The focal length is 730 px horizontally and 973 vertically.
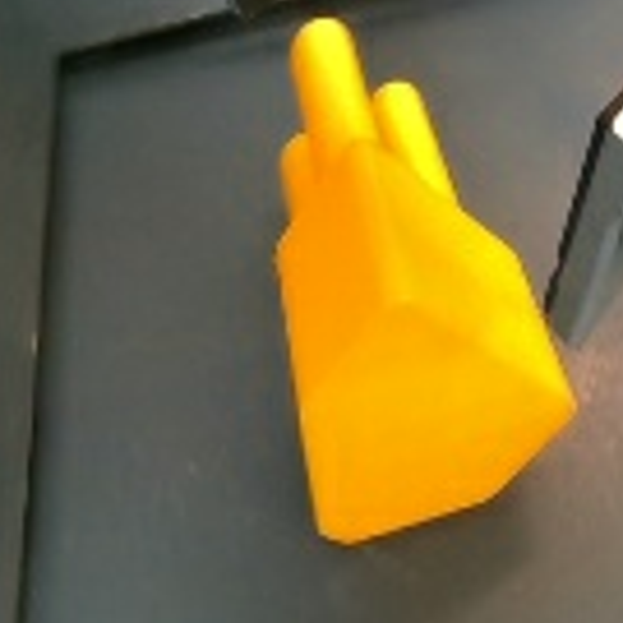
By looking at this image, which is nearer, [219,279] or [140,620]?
[140,620]

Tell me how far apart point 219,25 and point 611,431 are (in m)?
0.19

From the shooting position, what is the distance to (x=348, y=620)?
0.18 metres

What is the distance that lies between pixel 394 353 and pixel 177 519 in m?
0.08

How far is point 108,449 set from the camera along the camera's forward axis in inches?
8.34

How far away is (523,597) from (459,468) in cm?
3.1

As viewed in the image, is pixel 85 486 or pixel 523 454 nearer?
pixel 523 454

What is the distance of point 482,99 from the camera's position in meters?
0.26

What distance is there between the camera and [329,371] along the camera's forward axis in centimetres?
15.1

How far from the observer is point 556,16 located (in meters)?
0.28

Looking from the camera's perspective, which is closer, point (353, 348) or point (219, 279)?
point (353, 348)

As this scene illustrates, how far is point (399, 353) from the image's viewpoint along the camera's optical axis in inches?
5.81

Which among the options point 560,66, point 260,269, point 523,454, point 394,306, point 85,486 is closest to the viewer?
point 394,306

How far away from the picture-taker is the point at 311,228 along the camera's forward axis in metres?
0.17

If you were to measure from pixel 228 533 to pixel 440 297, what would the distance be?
0.08m

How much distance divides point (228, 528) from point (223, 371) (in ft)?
0.12

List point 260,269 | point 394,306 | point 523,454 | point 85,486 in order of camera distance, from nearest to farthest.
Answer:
1. point 394,306
2. point 523,454
3. point 85,486
4. point 260,269

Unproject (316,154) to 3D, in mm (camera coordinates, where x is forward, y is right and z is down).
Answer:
(193, 1, -32)

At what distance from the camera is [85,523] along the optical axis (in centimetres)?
20.2

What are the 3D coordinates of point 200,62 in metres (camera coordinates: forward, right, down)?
(0.288, -0.044, -0.075)

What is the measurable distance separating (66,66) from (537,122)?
18.4 cm

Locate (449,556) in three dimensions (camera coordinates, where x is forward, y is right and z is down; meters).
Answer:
(0.186, 0.036, 0.047)

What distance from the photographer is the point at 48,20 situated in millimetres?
283
